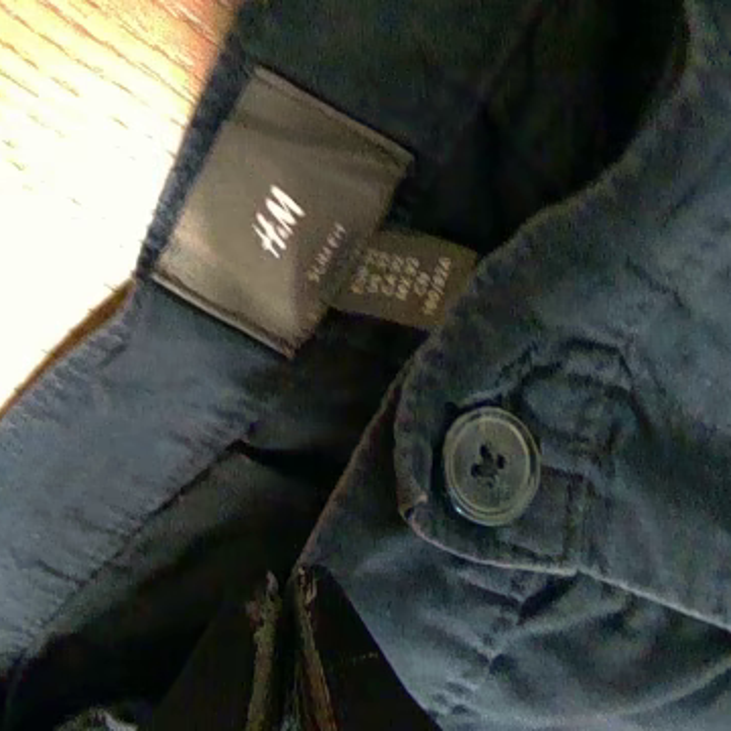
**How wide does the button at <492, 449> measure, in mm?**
My estimate is 19 millimeters.

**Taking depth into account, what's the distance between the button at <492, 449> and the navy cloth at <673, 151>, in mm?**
Somewhere around 60 millimeters.

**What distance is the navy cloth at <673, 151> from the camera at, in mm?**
107 millimeters from the camera.

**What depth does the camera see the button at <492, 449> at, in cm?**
Its depth is about 12.8 centimeters.

